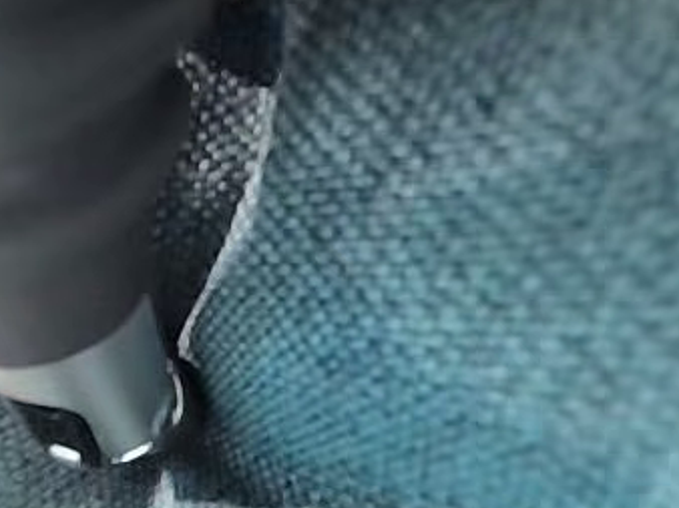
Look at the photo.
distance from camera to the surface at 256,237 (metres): 0.092
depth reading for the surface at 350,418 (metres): 0.084
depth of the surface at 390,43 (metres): 0.078
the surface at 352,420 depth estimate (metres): 0.084
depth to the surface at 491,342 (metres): 0.073
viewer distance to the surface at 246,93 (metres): 0.090
